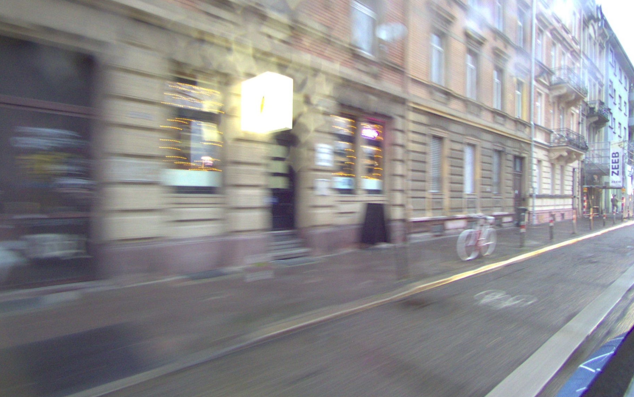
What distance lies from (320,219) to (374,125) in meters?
4.33

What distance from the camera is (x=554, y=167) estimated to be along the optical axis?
833 inches

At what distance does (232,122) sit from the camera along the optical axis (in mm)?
6810

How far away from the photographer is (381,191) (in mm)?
10375

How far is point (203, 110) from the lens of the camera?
6744 mm

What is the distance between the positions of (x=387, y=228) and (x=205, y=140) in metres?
5.05

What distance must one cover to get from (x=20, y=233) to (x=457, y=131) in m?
12.6

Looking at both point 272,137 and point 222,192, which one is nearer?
point 222,192

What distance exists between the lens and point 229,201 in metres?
6.86

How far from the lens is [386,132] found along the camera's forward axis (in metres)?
10.4

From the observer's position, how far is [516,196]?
17211mm

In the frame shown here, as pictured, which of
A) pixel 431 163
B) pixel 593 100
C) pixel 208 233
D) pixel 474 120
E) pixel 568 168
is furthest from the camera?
pixel 593 100

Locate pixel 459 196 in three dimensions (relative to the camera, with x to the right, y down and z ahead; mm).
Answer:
(5260, -94, 12907)

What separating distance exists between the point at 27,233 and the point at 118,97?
2331 mm

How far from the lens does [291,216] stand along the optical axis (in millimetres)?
8525

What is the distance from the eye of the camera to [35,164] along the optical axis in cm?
504

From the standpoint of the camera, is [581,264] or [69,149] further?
[581,264]

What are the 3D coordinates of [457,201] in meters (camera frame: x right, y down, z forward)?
(5.12, 0.10, 12.75)

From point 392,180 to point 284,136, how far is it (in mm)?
3699

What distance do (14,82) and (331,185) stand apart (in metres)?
6.04

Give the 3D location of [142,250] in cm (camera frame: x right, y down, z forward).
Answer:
(-283, 80, 559)

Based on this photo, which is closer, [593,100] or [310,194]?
[310,194]

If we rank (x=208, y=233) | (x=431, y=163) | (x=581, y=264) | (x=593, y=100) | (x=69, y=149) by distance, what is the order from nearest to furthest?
(x=69, y=149) < (x=208, y=233) < (x=581, y=264) < (x=431, y=163) < (x=593, y=100)
